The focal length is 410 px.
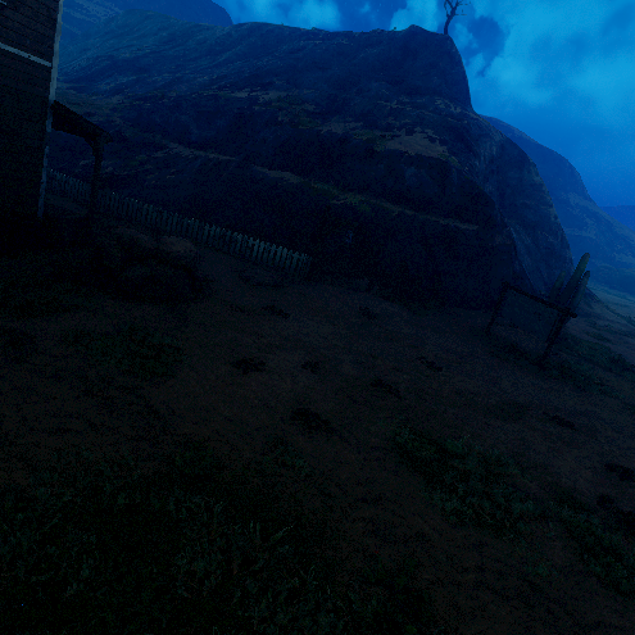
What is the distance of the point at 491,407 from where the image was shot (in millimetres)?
10369

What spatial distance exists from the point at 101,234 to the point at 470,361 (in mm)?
11542

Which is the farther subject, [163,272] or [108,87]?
[108,87]

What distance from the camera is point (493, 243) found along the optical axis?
2173 cm

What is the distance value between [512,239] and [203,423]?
831 inches

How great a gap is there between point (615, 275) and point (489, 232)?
256ft

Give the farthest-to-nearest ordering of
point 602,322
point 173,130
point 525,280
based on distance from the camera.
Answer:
point 602,322, point 173,130, point 525,280

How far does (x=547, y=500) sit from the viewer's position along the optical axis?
7.35 metres

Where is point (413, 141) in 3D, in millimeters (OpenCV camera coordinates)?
(6070, -11304, 25984)

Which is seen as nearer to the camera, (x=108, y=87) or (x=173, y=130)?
(x=173, y=130)

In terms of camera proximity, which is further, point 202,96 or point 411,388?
point 202,96

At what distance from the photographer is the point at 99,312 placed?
882cm

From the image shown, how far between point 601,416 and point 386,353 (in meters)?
6.10

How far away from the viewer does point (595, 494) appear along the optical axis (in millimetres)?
8026

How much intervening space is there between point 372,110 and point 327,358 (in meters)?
26.3

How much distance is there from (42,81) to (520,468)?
14.0m

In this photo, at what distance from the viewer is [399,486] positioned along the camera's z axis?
21.3 ft

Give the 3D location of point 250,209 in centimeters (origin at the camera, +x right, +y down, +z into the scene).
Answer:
(-327, -525, 1937)

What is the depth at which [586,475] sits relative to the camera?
28.3 feet

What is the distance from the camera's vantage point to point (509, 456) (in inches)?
330

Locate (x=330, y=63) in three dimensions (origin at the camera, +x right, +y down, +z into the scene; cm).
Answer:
(119, -2543, 3957)

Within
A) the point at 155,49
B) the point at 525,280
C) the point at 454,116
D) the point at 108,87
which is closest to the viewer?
the point at 525,280

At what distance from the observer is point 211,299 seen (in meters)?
11.7
